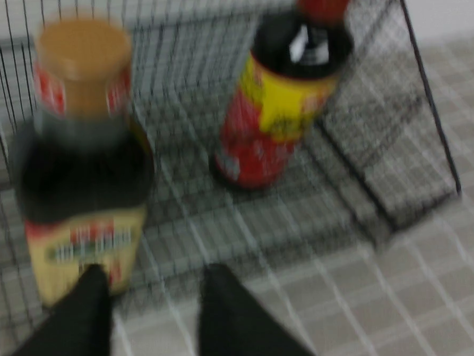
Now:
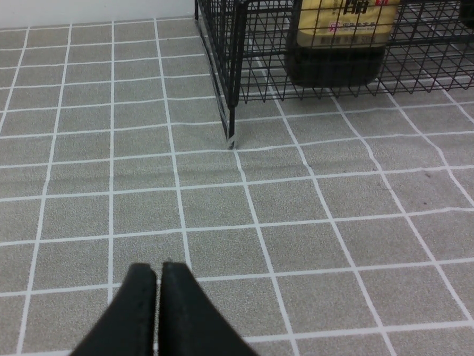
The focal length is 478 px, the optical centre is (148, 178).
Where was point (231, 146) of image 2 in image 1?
out of view
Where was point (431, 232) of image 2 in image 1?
out of view
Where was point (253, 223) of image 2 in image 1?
out of view
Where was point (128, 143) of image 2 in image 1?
out of view
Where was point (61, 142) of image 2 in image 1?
out of view
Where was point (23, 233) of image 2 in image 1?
out of view
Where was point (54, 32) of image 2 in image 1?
out of view
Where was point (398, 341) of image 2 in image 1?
out of view
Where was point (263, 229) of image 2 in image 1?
out of view
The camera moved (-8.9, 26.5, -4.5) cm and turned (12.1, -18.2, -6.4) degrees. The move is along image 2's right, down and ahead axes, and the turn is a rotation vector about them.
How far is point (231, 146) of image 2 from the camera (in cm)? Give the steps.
Match in image 1: out of view, so can't triangulate
Depth: about 38.1 cm
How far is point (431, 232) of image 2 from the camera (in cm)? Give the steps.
Match in image 1: out of view, so can't triangulate
Depth: about 30.5 cm
